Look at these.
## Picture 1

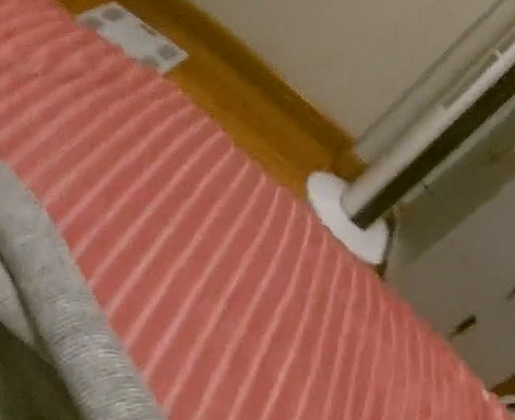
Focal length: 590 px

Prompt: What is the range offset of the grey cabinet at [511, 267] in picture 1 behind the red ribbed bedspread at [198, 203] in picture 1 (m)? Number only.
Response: 0.95

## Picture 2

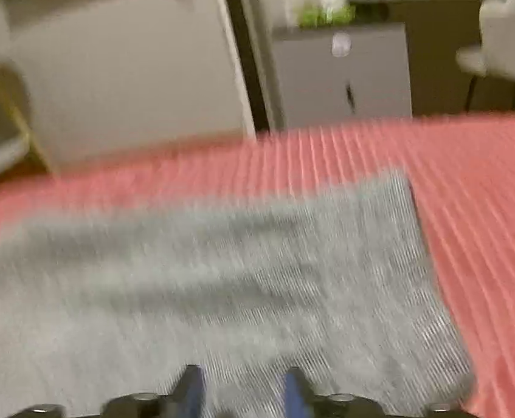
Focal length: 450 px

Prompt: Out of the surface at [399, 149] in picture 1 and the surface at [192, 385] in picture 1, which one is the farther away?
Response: surface at [399, 149] in picture 1

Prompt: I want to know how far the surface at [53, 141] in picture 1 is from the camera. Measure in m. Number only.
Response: 0.26

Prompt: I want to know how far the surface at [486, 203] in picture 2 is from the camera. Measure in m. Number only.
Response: 0.32

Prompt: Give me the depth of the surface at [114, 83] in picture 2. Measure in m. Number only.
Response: 1.85

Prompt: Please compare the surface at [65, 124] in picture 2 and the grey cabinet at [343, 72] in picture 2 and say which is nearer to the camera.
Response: grey cabinet at [343, 72] in picture 2

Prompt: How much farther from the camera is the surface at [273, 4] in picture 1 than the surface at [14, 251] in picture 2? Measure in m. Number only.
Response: 1.34

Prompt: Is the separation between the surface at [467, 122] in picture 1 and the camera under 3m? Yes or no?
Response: yes

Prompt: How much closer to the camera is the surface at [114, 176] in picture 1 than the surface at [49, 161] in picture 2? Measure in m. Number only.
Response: 1.72

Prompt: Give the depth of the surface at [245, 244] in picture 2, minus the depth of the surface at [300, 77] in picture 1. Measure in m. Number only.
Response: -1.44

